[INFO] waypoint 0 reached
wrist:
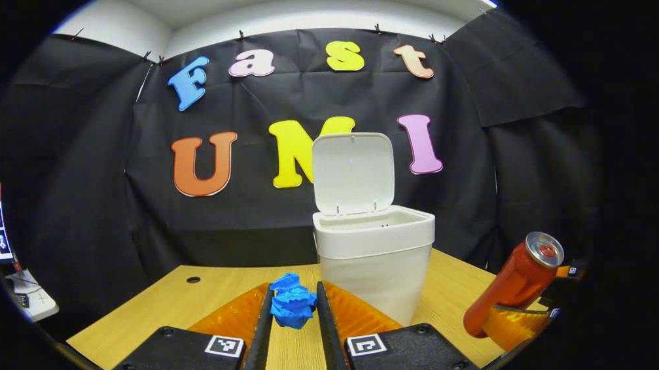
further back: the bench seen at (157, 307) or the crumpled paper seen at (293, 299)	The bench.
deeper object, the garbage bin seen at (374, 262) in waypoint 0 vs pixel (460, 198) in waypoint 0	Pixel (460, 198) in waypoint 0.
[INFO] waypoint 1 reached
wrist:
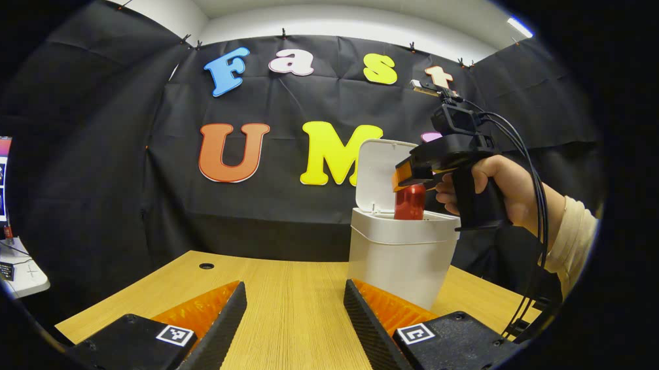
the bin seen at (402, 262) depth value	12.2 inches.
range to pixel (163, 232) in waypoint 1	26.0 inches.
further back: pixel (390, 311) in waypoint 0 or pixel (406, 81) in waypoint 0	Pixel (406, 81) in waypoint 0.
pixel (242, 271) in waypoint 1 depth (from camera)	22.4 inches.
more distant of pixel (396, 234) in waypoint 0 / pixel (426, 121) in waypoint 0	Pixel (426, 121) in waypoint 0.
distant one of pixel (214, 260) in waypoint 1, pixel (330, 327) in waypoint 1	Pixel (214, 260) in waypoint 1.
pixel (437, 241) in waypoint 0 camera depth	33.4 inches.
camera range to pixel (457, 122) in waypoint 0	32.7 inches.
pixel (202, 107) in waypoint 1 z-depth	29.4 inches.
